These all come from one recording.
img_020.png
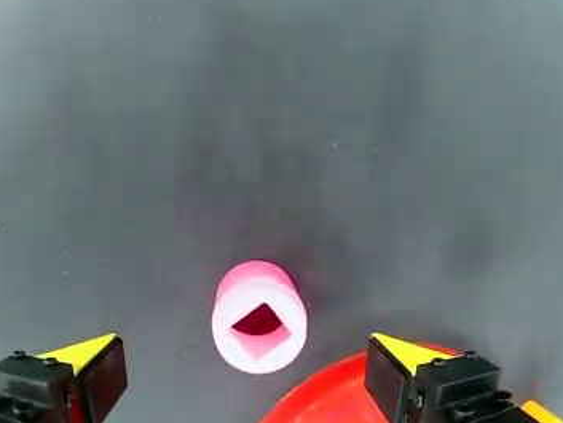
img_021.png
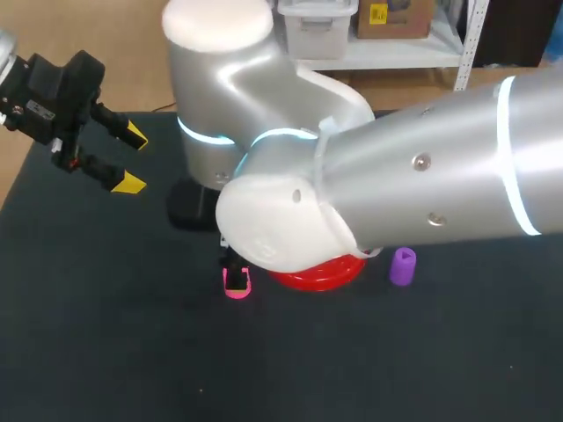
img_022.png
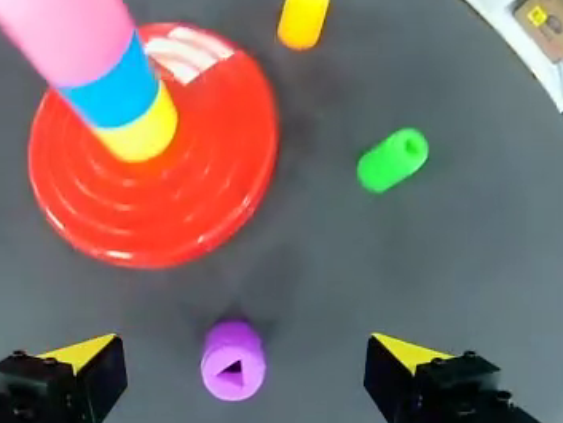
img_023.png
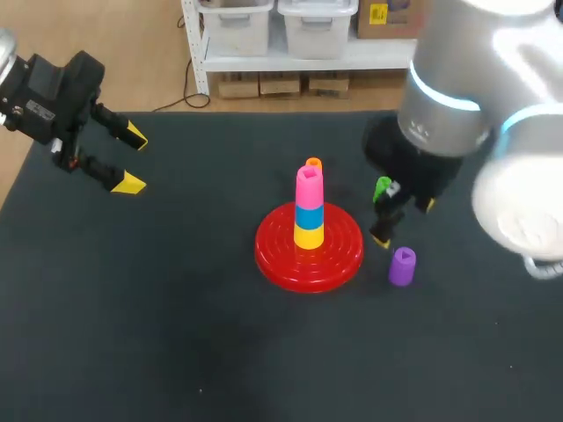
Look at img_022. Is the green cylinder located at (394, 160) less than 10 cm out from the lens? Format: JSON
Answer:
{"estimate": false}
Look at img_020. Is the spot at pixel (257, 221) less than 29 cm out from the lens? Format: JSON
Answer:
{"estimate": true}
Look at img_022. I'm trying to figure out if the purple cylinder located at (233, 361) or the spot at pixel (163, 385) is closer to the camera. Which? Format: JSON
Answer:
{"estimate": "purple cylinder located at (233, 361)"}
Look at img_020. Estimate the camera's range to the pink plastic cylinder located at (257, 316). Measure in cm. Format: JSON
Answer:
{"estimate_cm": 11.7}
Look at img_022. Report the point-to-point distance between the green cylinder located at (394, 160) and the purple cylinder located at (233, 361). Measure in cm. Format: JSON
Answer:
{"estimate_cm": 13.7}
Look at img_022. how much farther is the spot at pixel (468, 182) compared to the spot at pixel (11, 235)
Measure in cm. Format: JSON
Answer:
{"estimate_cm": 5.5}
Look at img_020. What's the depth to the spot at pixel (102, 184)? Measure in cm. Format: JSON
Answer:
{"estimate_cm": 15.9}
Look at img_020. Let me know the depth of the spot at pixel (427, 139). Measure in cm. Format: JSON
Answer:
{"estimate_cm": 17.9}
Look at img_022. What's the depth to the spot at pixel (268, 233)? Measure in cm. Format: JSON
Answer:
{"estimate_cm": 21.2}
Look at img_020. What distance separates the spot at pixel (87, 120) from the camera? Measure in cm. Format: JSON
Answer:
{"estimate_cm": 15.9}
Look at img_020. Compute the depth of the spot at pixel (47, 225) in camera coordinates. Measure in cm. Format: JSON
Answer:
{"estimate_cm": 15.4}
